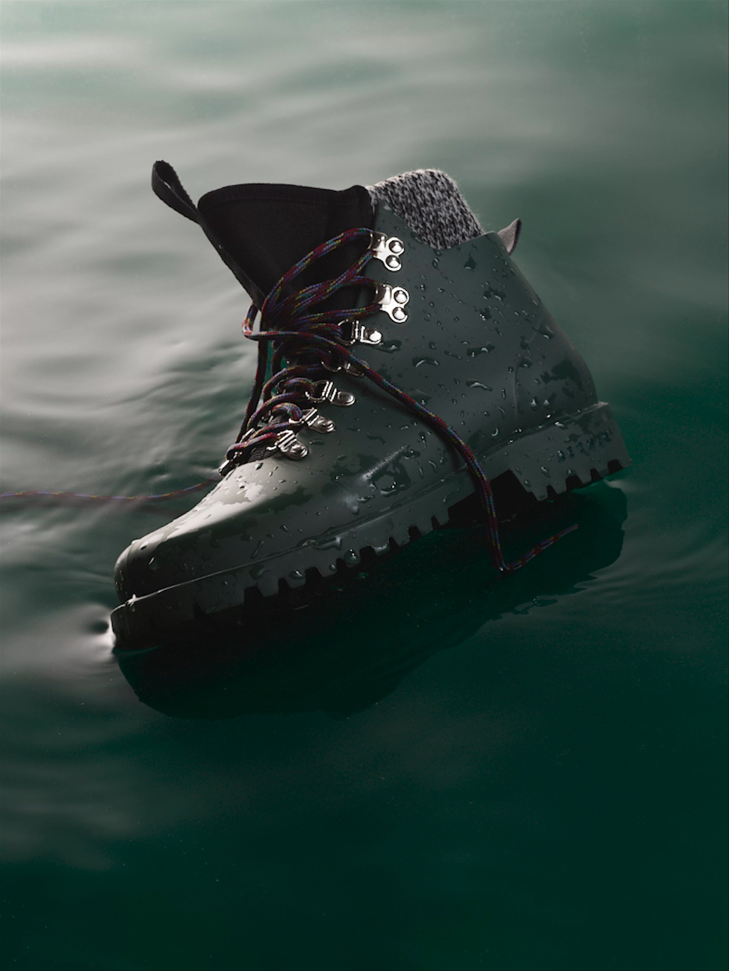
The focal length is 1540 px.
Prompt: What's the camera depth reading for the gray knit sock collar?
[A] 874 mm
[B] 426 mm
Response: A

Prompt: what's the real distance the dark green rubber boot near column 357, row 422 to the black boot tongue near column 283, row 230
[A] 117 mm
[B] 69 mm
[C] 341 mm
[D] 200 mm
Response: A

